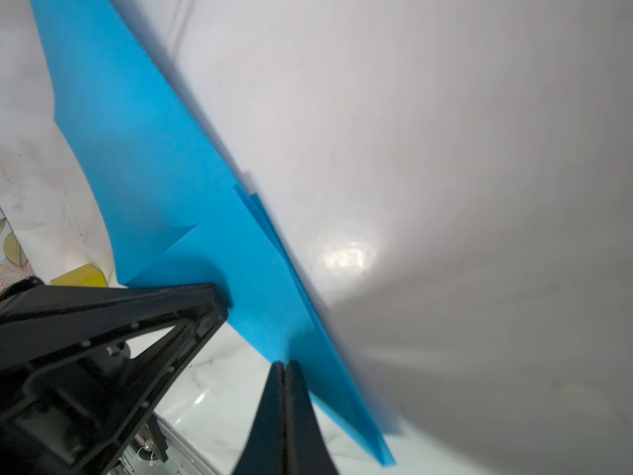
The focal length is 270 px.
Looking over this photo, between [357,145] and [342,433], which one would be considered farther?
[342,433]

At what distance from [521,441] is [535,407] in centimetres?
1.1

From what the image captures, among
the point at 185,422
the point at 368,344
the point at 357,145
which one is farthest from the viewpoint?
the point at 185,422

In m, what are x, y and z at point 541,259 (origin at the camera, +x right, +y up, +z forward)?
(0.041, -0.004, 0.055)

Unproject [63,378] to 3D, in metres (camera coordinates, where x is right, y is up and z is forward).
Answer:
(-0.093, -0.049, 0.088)

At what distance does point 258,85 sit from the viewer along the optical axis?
0.07 m

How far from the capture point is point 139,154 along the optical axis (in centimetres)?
10.0

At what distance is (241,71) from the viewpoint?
66 millimetres

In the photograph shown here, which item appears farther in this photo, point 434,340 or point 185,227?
point 185,227

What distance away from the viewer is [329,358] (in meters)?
0.09

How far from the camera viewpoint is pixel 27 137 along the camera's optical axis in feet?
0.58

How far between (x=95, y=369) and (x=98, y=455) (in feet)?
0.10

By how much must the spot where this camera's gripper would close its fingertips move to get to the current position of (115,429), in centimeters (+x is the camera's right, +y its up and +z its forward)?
(-6.5, -2.4, 0.1)

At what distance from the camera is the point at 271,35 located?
0.06 m

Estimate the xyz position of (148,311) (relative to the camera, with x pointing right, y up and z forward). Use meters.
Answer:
(-0.064, -0.026, 0.094)

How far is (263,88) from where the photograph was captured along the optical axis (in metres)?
0.07

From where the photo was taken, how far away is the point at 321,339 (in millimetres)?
91

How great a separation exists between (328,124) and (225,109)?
3.4 cm

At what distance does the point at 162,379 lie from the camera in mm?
107

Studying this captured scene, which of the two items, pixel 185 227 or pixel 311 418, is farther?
pixel 185 227

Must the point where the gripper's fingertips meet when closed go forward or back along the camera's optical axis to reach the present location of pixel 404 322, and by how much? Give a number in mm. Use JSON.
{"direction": "back", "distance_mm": 20}

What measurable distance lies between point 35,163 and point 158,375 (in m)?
0.22

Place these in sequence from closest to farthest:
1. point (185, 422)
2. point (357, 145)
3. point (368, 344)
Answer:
point (357, 145) < point (368, 344) < point (185, 422)

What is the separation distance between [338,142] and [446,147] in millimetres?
22

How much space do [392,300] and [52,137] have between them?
0.22 meters

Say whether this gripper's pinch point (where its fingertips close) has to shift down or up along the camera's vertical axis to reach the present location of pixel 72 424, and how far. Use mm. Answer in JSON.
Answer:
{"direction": "down", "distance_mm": 20}

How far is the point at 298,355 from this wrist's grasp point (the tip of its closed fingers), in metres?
0.01
